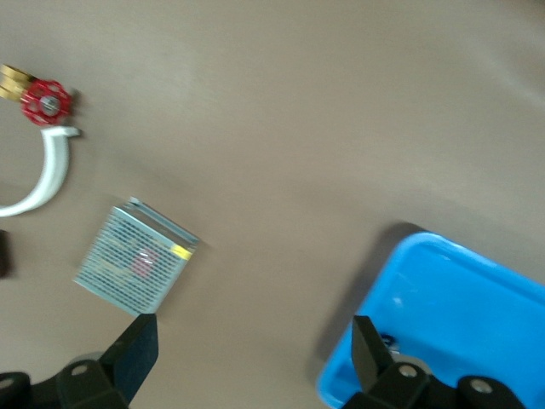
camera depth of the white curved bracket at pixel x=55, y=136 = 37.4 centimetres
the white curved bracket in-plane fingertip correction = Left: 24.1 centimetres, then up: 12.5 centimetres
